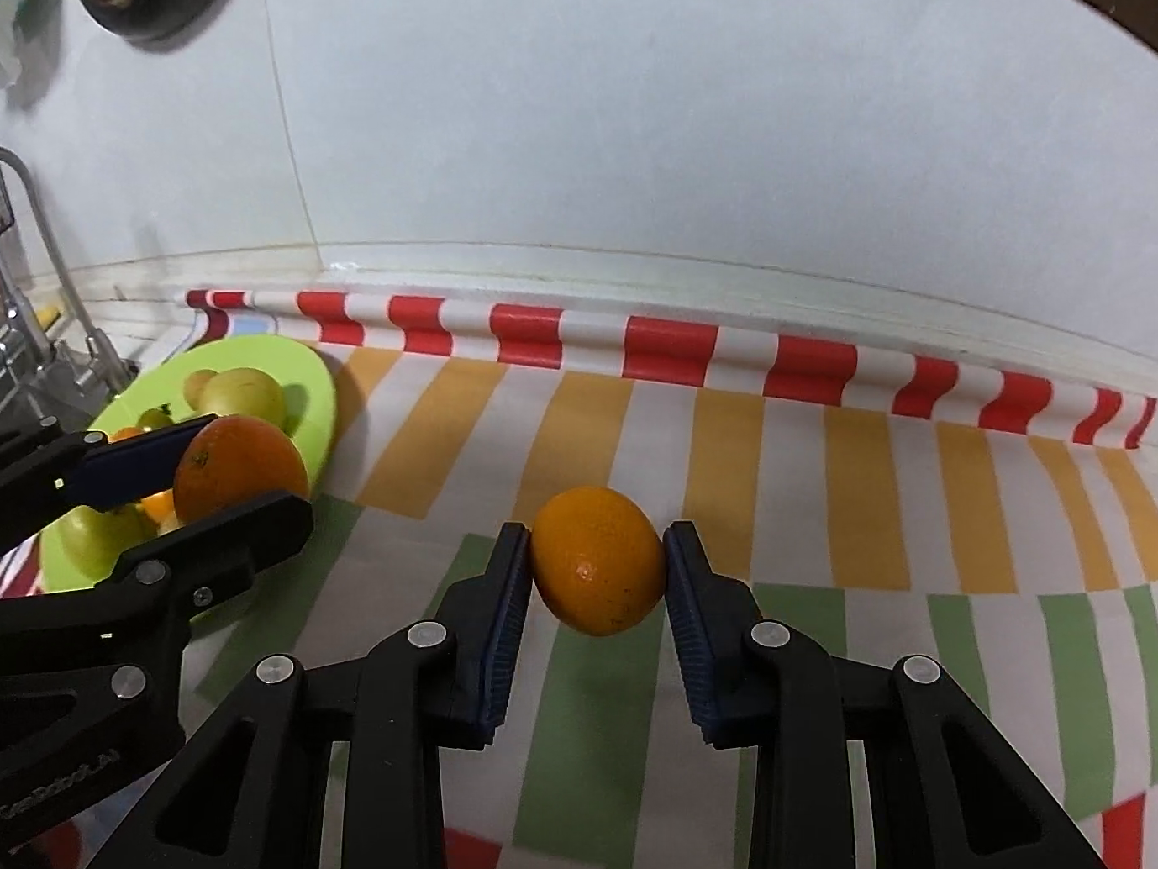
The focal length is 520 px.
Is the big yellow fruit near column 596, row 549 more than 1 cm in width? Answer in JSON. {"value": true}
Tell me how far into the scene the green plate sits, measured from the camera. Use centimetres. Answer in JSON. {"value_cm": 24.3}
